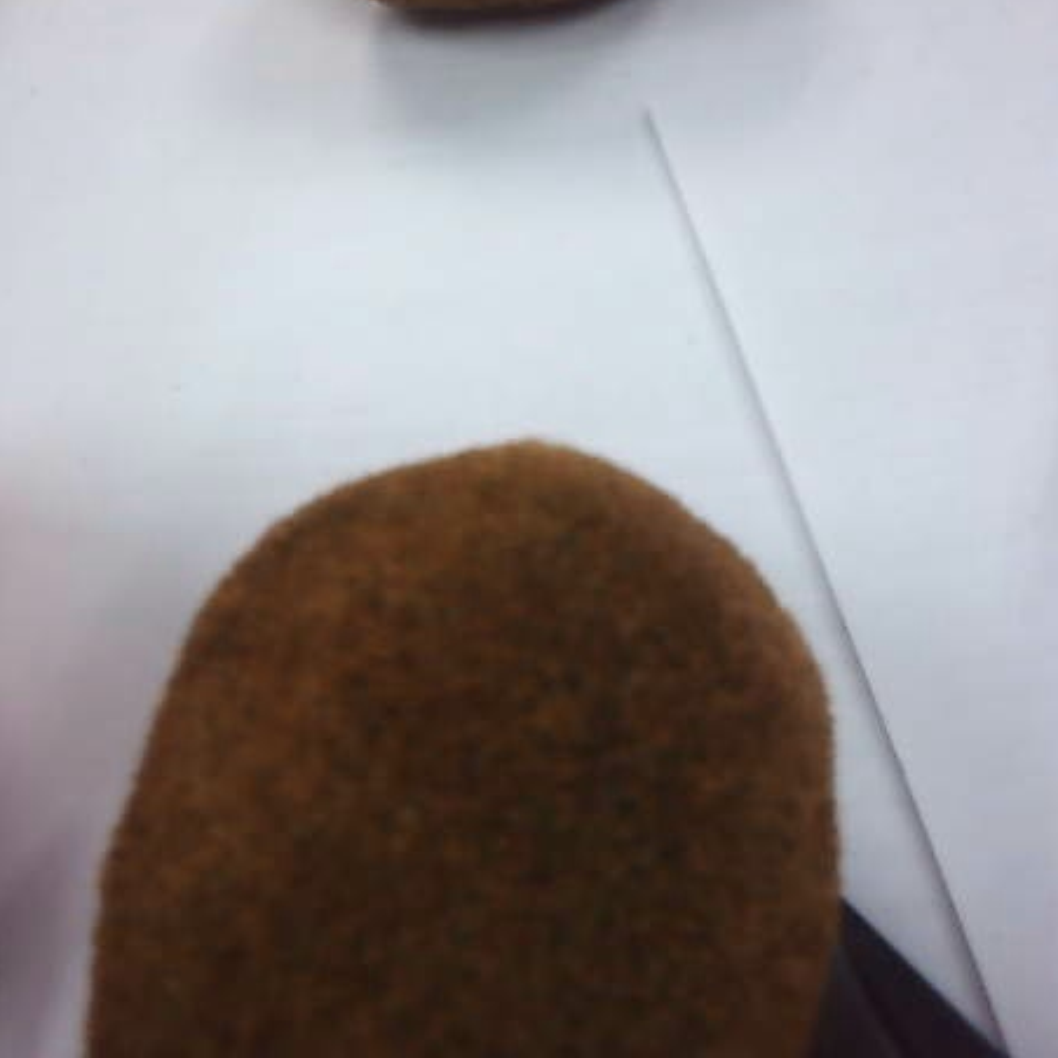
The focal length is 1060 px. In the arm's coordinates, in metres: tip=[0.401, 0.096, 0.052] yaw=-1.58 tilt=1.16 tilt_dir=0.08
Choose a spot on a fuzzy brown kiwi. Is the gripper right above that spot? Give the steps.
Fuzzy brown kiwi: pixel (482, 777)
Going straight down, the gripper lands at: (394, 906)
Offset right in the picture: about 0.014 m
Offset up in the picture: about 0.001 m
Picture right, in the arm's axes = (cos(yaw), sin(yaw)) = (cos(-1.58), sin(-1.58)) = (-0.009, -1.000)
Picture up, in the arm's axes = (-sin(yaw), cos(yaw)) = (1.000, -0.009)
Move = offset right * picture right + offset up * picture up = 0.014 * (-0.009, -1.000) + 0.001 * (1.000, -0.009) = (0.001, -0.014) m
Goal = tip + move = (0.401, 0.096) + (0.001, -0.014) = (0.402, 0.082) m
Length of the move = sqrt(0.001^2 + (-0.014)^2) = 0.014 m
Lined up (within 0.02 m)? 0.014 < 0.02, so yes
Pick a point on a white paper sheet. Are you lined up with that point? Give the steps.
White paper sheet: pixel (315, 282)
Going straight down, the gripper lands at: (394, 906)
Offset right in the picture: about -0.024 m
Offset up in the picture: about 0.096 m
Picture right, in the arm's axes = (cos(yaw), sin(yaw)) = (cos(-1.58), sin(-1.58)) = (-0.009, -1.000)
Picture up, in the arm's axes = (-sin(yaw), cos(yaw)) = (1.000, -0.009)
Move = offset right * picture right + offset up * picture up = -0.024 * (-0.009, -1.000) + 0.096 * (1.000, -0.009) = (0.096, 0.023) m
Goal = tip + move = (0.401, 0.096) + (0.096, 0.023) = (0.497, 0.119) m
Length of the move = sqrt(0.096^2 + 0.023^2) = 0.099 m
Lined up (within 0.02 m)? 0.099 >= 0.02, so no
